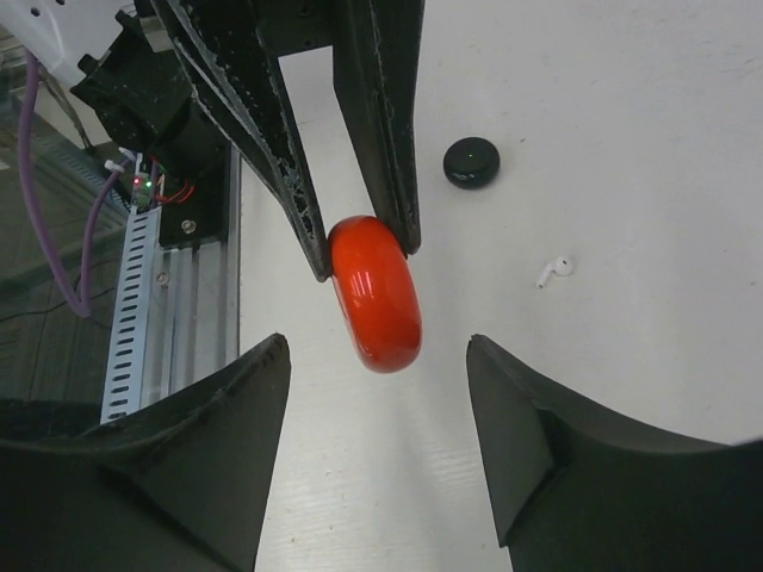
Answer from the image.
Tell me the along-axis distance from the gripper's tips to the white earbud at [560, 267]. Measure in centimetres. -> 16.0 centimetres
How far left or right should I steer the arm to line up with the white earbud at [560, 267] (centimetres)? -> 13.8 centimetres right
